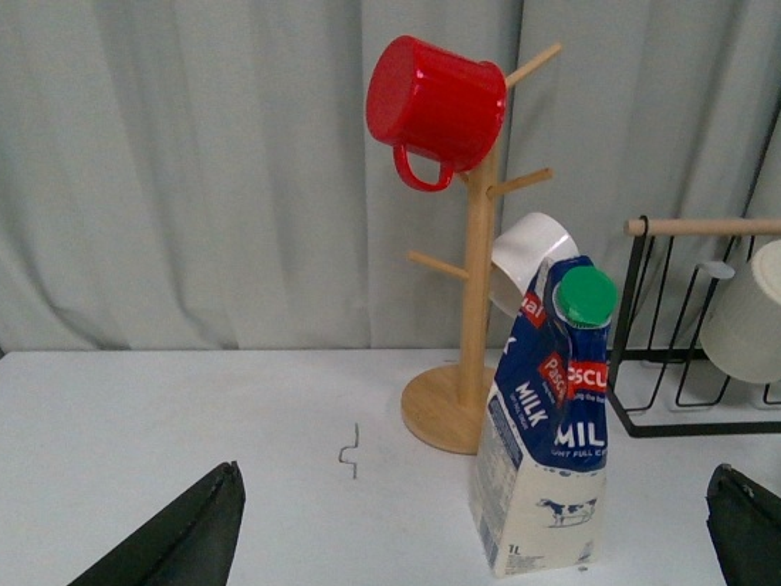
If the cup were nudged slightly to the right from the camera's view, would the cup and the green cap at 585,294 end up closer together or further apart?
closer together
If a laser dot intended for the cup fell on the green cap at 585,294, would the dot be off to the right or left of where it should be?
right
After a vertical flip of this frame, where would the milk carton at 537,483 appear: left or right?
right
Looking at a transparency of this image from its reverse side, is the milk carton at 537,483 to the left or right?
left
